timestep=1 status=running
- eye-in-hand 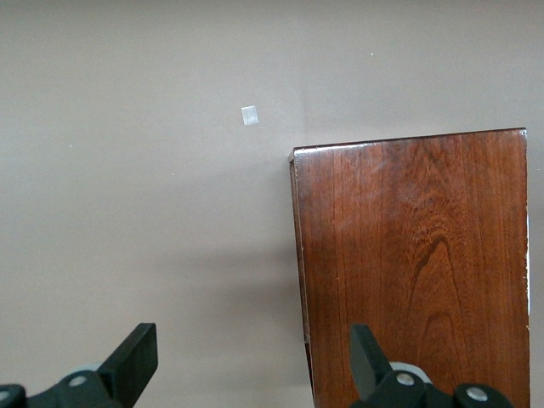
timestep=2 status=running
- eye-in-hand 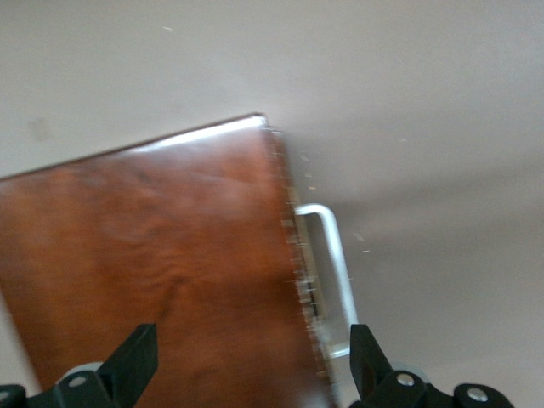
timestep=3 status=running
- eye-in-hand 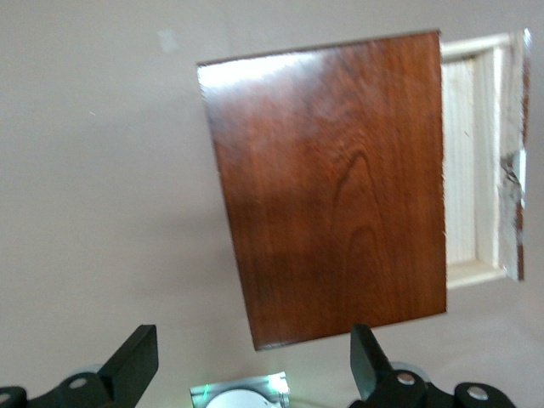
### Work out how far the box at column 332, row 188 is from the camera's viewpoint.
14.7 inches.

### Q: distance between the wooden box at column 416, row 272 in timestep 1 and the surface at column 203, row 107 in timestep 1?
16.5 inches.

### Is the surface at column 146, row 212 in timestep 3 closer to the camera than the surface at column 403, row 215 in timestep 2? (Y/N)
N.

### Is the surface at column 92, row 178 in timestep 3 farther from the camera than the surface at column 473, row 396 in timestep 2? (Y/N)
Y.

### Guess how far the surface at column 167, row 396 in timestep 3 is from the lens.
26.2 inches.

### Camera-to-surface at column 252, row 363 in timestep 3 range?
26.1 inches.

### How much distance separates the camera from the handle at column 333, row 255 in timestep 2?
19.2 inches.

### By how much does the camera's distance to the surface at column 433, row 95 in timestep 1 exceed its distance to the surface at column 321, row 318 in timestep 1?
6.9 inches.

